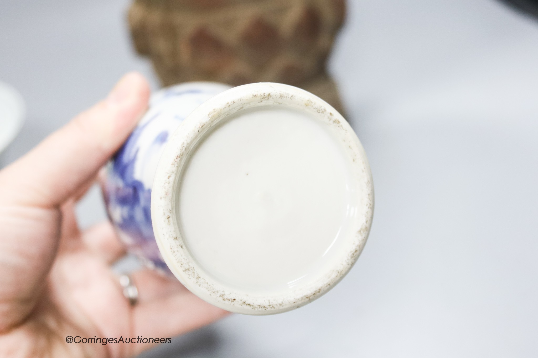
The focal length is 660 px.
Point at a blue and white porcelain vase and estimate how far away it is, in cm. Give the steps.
Position in the image: (243, 194)
Endpoints: (110, 162), (368, 224)
Size in the image = √((368 - 110)² + (224 - 162)²) = 265 px
Real size ≈ 8.7 cm
Depth = focal length · real size / size in the image = 660 · 8.7 / 265 = 21.7 cm
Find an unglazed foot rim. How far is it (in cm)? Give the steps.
Position in the image: (182, 158)
Endpoints: (217, 306), (288, 86)
Size in the image = √((288 - 217)² + (306 - 86)²) = 231 px
Real size ≈ 7.3 cm
Depth = focal length · real size / size in the image = 660 · 7.3 / 231 = 20.9 cm
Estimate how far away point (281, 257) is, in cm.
21.8
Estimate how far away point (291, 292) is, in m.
0.22
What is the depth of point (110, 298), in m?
0.31
